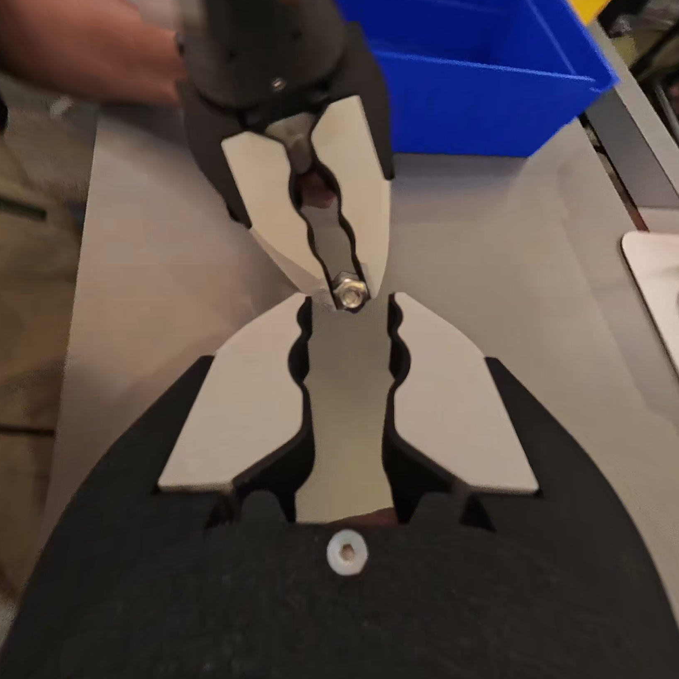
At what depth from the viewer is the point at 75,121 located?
1109 mm

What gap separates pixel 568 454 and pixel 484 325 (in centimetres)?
25.1

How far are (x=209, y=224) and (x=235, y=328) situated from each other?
9.6cm

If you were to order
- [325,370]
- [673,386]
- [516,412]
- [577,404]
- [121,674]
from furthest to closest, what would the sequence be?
[673,386], [577,404], [325,370], [516,412], [121,674]

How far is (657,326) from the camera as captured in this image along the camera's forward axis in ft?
1.11

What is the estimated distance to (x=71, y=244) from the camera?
0.32 m

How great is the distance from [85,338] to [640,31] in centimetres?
350.5

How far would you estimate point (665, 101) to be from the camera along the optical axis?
6.140 feet

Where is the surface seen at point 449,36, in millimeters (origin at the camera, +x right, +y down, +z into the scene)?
(145, -400, 409)

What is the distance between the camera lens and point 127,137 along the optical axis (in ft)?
0.94

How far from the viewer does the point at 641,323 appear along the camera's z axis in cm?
33.8

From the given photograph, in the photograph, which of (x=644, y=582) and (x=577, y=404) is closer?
(x=644, y=582)

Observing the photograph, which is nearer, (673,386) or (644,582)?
(644,582)

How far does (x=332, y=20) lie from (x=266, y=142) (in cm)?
6.0

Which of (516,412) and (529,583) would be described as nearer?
(529,583)

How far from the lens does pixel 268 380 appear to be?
0.283 ft

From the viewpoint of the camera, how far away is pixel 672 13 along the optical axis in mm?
2206

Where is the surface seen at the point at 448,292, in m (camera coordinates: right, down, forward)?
(0.102, -0.045, 0.304)

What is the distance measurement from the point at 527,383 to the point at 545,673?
0.936ft

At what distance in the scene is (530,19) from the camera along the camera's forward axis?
366mm

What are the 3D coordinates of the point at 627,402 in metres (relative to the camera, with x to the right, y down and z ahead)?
(0.267, 0.057, 0.302)

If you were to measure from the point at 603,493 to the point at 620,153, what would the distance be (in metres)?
0.59

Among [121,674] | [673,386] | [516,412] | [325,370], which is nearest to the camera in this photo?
[121,674]
